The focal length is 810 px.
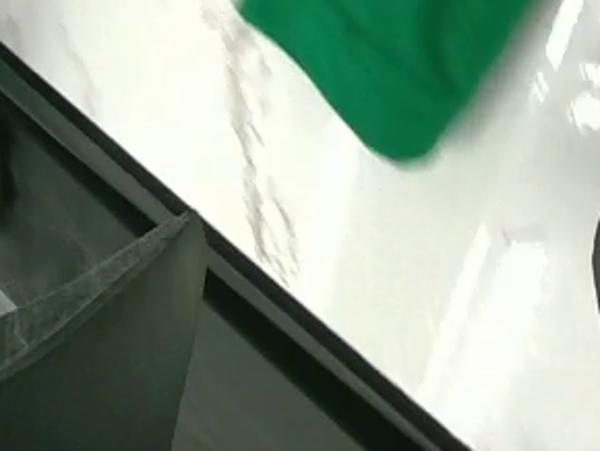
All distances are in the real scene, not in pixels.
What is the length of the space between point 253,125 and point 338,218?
0.043 metres

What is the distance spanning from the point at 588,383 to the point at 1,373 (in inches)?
6.31

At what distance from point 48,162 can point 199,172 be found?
0.358 feet

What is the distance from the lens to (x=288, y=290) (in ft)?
0.940

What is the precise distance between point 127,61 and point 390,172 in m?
0.127

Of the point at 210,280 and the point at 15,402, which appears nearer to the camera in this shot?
the point at 15,402

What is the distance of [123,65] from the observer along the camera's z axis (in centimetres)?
30.9

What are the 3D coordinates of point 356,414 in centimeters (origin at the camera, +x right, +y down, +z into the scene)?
(2.0, 6.4, 28.6)

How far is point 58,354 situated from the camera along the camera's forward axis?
0.309 feet

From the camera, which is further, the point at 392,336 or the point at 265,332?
the point at 265,332

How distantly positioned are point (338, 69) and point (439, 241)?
55 mm

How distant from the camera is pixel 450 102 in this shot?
0.637 feet

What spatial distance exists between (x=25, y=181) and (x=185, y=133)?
0.135 m

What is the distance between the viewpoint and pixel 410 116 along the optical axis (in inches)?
8.07

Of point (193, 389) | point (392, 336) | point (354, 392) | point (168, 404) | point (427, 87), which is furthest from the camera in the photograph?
point (193, 389)

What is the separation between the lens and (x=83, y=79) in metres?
0.335

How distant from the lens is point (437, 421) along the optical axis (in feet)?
0.837

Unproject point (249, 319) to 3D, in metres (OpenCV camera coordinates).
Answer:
(-0.018, 0.034, 0.314)

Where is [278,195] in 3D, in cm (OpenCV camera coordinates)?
(-0.7, -1.0, 27.0)

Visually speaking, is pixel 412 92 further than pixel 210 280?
No

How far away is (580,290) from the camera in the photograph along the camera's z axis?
0.197m

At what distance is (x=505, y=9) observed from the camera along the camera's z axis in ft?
0.571

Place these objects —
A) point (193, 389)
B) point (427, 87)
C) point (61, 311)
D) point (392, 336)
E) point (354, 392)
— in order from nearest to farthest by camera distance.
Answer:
point (61, 311), point (427, 87), point (392, 336), point (354, 392), point (193, 389)
